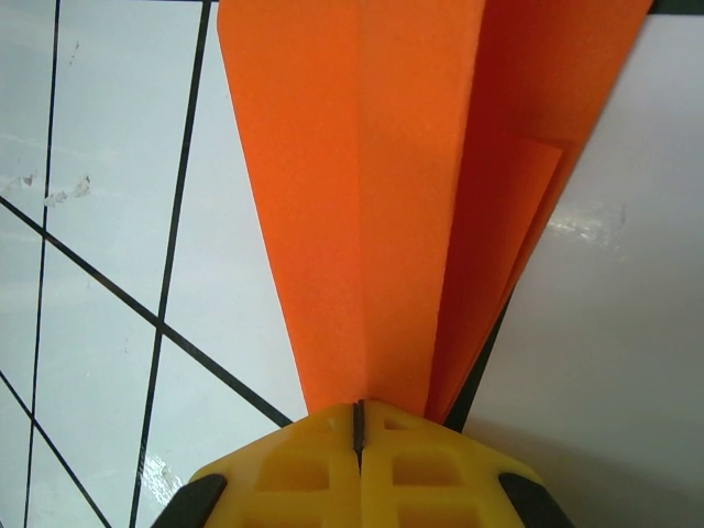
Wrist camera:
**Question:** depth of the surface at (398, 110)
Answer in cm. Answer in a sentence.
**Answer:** The surface at (398, 110) is at a depth of 7.9 centimeters.

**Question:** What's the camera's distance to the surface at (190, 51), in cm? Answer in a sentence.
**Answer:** From the lens, the surface at (190, 51) is about 12.3 centimeters away.

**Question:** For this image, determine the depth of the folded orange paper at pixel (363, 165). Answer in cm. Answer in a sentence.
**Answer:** The range from the camera to the folded orange paper at pixel (363, 165) is 8.6 centimeters.

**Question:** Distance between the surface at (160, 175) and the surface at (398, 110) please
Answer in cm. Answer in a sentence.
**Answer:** A straight line from the surface at (160, 175) to the surface at (398, 110) would be 9.0 centimeters long.

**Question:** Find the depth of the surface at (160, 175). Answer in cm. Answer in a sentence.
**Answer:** The depth of the surface at (160, 175) is 13.7 centimeters.

